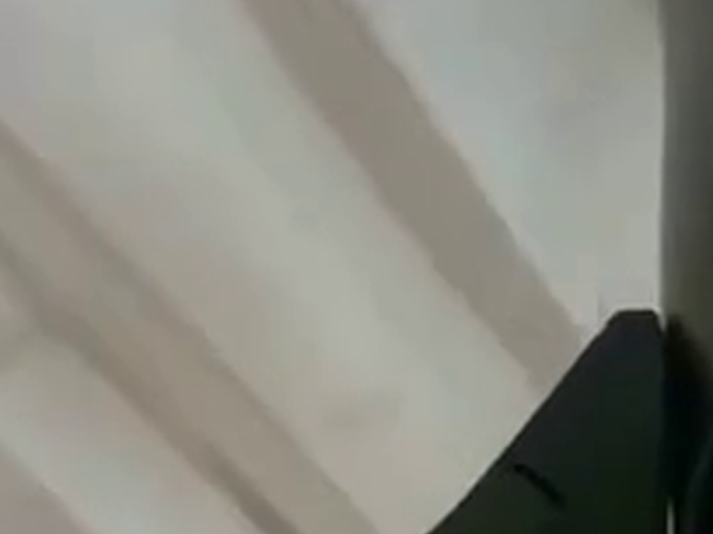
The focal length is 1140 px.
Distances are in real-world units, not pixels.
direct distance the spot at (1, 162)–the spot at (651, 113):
132 mm
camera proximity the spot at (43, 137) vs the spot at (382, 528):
The spot at (43, 137)
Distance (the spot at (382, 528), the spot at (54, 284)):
97 mm
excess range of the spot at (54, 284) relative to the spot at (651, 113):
39 mm
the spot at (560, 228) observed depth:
240 mm
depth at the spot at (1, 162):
248 mm
